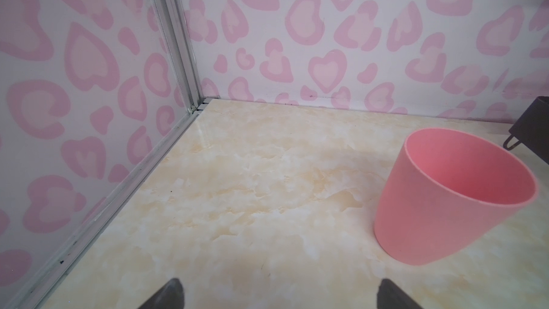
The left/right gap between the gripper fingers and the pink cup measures 16.7 cm right.
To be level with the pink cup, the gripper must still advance 9.7 cm.
